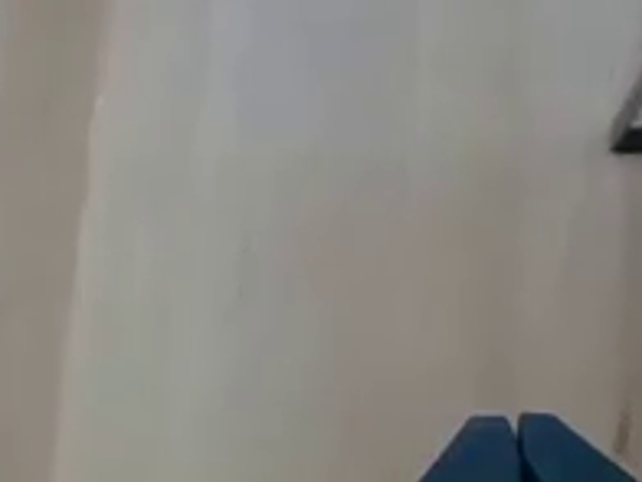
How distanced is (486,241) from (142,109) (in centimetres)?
16.2

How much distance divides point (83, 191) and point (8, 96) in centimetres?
5.6

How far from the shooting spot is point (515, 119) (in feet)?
1.490

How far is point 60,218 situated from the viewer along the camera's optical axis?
1.555 ft

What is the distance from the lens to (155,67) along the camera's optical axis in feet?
1.572

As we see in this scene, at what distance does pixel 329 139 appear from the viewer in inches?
18.26

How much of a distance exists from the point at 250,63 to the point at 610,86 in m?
0.157

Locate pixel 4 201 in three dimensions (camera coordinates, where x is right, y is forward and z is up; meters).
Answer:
(-0.137, 0.478, 0.017)

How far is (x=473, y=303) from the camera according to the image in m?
0.444

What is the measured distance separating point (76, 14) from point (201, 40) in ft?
0.191

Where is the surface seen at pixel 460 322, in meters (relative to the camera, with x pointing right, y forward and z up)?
(0.059, 0.444, -0.035)

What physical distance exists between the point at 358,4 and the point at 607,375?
0.193m

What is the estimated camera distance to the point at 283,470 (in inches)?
17.49

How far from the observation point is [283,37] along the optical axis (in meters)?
0.474

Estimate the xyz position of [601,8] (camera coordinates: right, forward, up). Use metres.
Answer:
(0.122, 0.457, 0.101)

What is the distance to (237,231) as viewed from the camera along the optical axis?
0.463 metres

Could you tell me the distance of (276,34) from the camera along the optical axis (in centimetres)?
47.4
